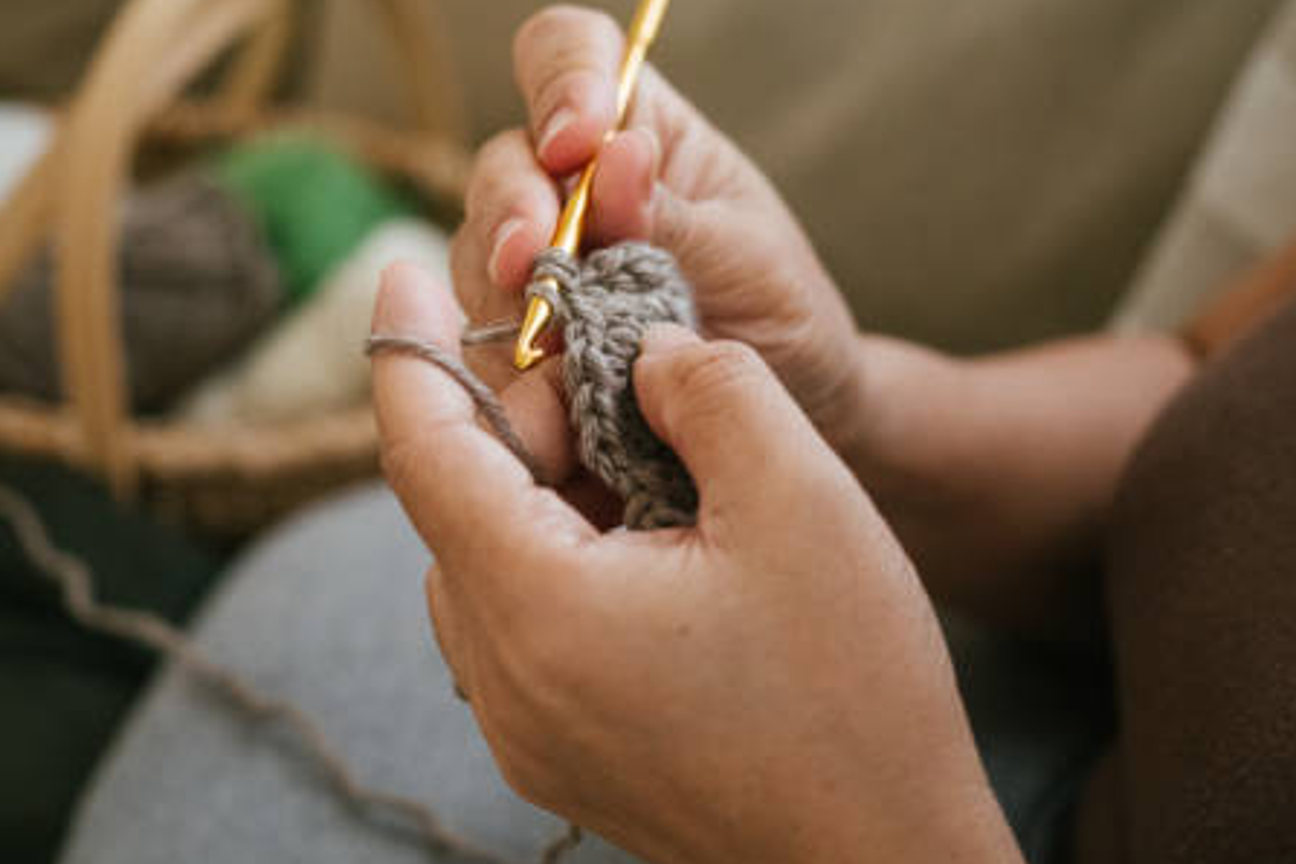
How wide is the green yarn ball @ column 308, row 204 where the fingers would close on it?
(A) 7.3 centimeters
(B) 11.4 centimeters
(A)

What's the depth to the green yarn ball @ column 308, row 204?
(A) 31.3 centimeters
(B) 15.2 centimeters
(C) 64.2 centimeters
(C)

